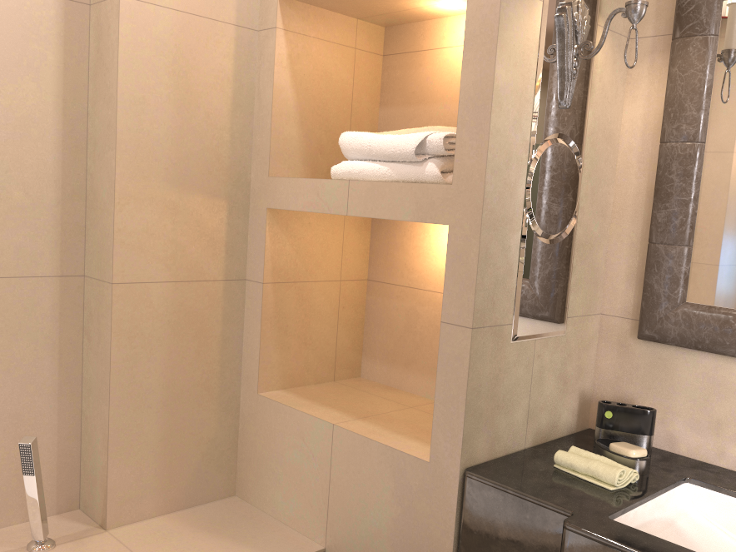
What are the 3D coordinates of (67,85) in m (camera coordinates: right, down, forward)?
(-0.70, -0.44, 1.73)

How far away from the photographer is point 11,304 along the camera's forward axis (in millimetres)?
1703

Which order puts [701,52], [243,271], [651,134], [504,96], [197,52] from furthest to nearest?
[243,271], [197,52], [651,134], [701,52], [504,96]

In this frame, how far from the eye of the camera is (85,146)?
1779 millimetres

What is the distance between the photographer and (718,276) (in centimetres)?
155

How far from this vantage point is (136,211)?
1.73 meters

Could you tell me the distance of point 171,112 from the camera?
1759mm

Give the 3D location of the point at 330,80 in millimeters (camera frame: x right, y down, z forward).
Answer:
(-99, -522, 1985)

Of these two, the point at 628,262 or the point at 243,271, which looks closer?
the point at 628,262

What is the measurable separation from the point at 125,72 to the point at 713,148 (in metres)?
1.29

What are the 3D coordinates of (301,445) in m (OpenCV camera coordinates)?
(-0.16, 0.42, 1.81)

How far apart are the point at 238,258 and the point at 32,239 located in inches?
19.4

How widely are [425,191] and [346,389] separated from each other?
29.6 inches

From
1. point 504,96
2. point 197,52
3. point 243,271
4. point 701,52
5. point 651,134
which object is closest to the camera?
point 504,96

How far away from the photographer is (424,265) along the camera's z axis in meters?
2.01

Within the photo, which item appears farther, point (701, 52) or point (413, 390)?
point (413, 390)

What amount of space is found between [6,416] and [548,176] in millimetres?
1344

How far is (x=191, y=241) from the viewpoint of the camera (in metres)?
1.84

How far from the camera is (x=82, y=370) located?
1.84 m

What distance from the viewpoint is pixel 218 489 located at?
1.98 metres

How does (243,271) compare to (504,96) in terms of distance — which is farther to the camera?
(243,271)

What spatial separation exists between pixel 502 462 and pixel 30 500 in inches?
40.4

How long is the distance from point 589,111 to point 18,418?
1489 millimetres
